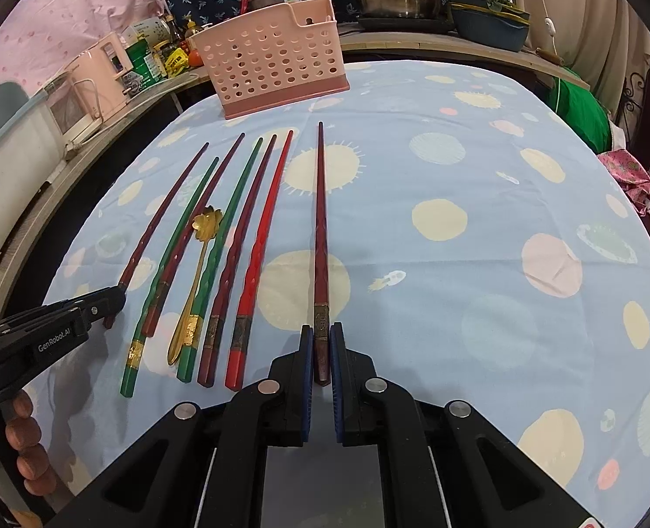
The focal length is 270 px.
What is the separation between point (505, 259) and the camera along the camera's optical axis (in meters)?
0.131

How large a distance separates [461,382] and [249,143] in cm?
28.5

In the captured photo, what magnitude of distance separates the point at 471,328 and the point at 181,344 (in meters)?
0.157

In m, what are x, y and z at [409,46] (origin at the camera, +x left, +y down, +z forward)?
(-0.180, -0.464, 0.417)

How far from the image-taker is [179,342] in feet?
0.456

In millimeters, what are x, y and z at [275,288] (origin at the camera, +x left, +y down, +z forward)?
(28, 14, 152)

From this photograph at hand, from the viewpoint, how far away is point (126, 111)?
0.418 meters

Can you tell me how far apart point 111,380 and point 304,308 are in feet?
0.496

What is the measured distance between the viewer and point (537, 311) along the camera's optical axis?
10.9cm

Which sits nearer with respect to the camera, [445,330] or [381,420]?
[381,420]

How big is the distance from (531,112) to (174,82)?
2.352 ft

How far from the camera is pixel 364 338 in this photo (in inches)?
4.94

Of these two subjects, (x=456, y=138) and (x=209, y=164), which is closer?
(x=456, y=138)

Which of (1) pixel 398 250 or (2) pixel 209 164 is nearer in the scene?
(1) pixel 398 250

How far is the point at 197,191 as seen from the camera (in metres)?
0.226

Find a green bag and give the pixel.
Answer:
[579,113]

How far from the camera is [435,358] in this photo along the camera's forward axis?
112 millimetres

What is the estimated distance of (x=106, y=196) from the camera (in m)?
0.300

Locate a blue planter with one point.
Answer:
(491,26)
